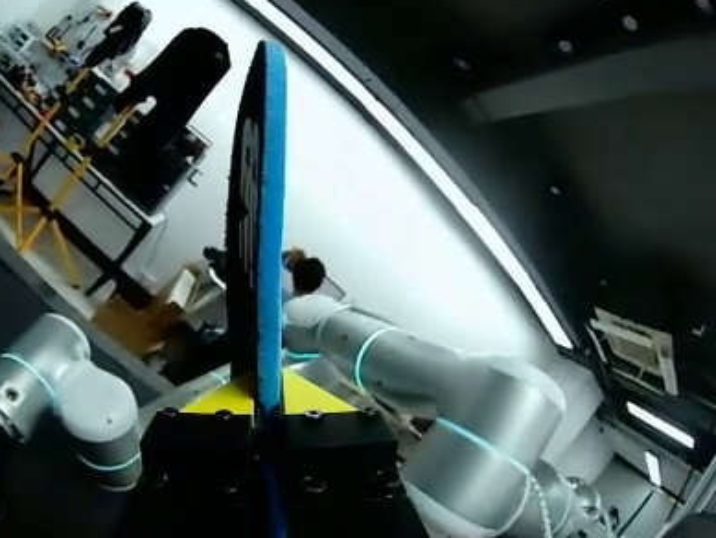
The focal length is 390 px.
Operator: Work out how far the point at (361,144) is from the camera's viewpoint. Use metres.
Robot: 3.28 m.
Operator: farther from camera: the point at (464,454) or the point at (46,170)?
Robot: The point at (46,170).
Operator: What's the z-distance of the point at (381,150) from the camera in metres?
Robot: 3.36 m.
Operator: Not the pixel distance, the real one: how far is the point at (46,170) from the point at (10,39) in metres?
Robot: 1.25 m.
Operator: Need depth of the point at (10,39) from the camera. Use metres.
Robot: 1.78 m.
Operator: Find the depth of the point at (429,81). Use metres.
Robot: 2.98 m.
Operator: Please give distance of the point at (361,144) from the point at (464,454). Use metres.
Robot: 3.21 m.
